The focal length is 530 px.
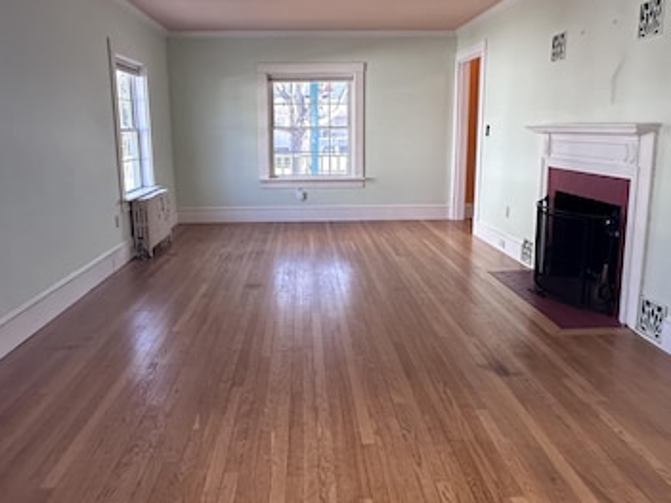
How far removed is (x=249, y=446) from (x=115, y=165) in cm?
357

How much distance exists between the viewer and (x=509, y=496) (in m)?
1.96

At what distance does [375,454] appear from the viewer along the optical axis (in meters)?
2.20

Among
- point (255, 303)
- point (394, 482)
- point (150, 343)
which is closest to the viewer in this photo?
point (394, 482)

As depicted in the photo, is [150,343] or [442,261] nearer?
[150,343]

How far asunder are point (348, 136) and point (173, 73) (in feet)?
8.13

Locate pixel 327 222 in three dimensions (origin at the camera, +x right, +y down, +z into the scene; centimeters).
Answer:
(-12, -41, 725)

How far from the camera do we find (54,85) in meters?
3.66

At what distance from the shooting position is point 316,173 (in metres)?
7.30

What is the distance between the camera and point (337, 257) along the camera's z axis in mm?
5437

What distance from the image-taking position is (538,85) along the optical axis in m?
4.75

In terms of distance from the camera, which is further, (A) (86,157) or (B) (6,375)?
(A) (86,157)

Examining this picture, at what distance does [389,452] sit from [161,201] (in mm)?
4365

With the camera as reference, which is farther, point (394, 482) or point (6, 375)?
point (6, 375)

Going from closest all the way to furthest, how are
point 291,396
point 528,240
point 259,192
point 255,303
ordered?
point 291,396
point 255,303
point 528,240
point 259,192

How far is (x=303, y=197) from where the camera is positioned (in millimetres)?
7304

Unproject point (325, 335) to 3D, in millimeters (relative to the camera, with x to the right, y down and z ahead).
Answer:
(-70, 530, 3419)

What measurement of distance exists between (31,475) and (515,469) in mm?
1866

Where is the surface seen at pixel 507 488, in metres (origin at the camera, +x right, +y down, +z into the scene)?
(0.62, 0.86, 2.00)

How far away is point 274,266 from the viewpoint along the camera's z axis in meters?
5.09

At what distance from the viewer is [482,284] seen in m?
4.51

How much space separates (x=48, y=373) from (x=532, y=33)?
15.4 feet

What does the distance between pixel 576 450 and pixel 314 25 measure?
567 cm
